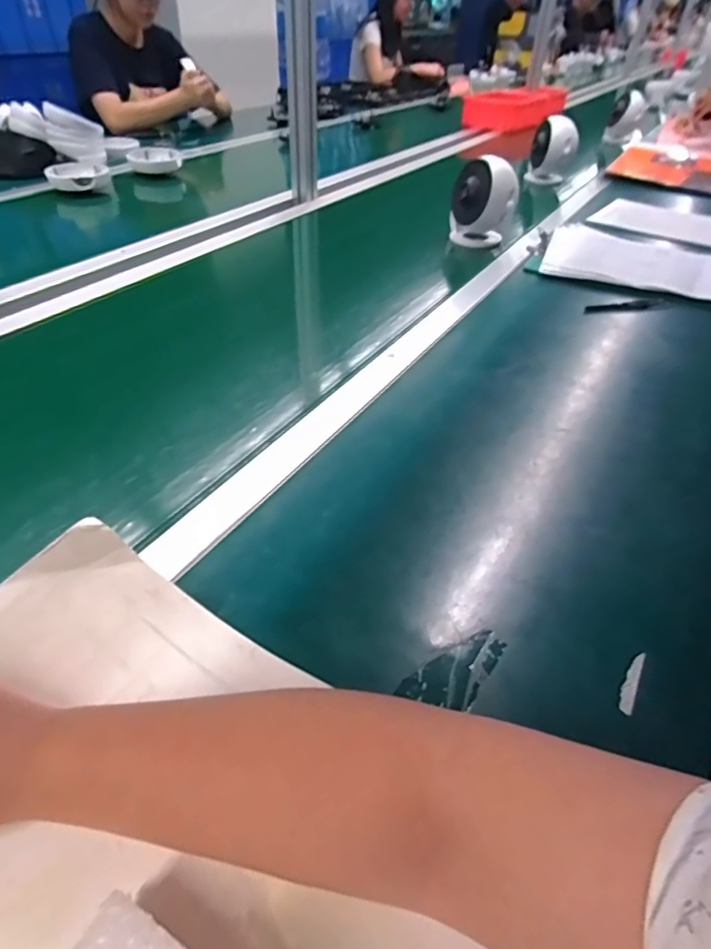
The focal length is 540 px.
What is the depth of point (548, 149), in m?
1.23
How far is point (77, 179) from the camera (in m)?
1.08
